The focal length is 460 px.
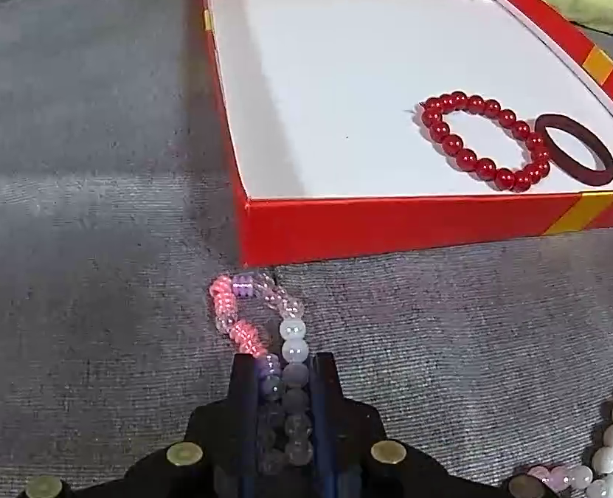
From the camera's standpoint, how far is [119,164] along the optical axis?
17.3 cm

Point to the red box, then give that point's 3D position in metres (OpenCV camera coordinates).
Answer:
[462,223], at (0.054, -0.009, 0.150)

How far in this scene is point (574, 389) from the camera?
0.437 feet

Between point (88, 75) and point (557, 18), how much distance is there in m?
0.334

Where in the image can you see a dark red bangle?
[575, 153]

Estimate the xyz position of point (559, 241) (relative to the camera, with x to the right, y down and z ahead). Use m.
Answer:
(0.109, -0.003, 0.173)

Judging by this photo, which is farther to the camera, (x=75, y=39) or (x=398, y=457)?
(x=75, y=39)

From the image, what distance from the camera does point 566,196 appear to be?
14.7cm

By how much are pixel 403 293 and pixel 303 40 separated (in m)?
0.165

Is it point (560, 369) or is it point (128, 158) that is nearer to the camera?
point (560, 369)

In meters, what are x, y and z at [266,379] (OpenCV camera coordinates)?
(-0.010, 0.035, 0.118)

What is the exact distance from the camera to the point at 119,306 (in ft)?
0.445

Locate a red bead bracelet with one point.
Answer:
(484, 139)

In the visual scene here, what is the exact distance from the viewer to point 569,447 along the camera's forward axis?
0.121 metres

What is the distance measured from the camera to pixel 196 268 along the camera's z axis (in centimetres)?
14.8

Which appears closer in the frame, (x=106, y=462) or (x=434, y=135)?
(x=106, y=462)

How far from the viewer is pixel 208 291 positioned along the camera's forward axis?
14.3cm

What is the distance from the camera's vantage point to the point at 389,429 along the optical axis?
12.2 centimetres

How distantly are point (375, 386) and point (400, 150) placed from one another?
102 millimetres

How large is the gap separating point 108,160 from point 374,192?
0.110m
